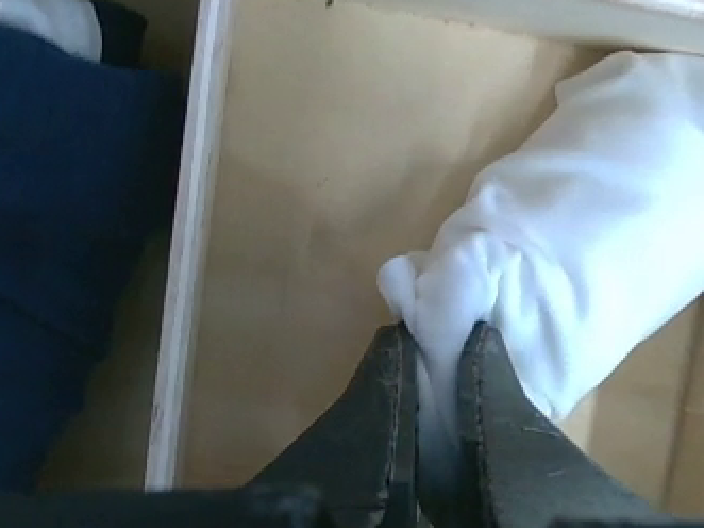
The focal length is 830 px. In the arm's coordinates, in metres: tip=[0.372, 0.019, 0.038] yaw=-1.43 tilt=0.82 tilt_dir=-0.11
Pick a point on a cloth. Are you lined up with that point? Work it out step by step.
Cloth: at (594, 231)
Going straight down, the gripper lands at: (443, 348)
Offset right in the image ≈ 0.024 m
Offset up in the image ≈ 0.021 m
Image right, in the arm's axes = (cos(yaw), sin(yaw)) = (cos(-1.43), sin(-1.43)) = (0.140, -0.990)
Image up, in the arm's axes = (-sin(yaw), cos(yaw)) = (0.990, 0.140)
Move = offset right × image right + offset up × image up = 0.024 × (0.140, -0.990) + 0.021 × (0.990, 0.140) = (0.024, -0.021) m
Goal = tip + move = (0.372, 0.019) + (0.024, -0.021) = (0.396, -0.002) m
Distance to move = √(0.024² + (-0.021)²) = 0.032 m
Lined up (within 0.02 m)? 0.032 ≥ 0.02, so no
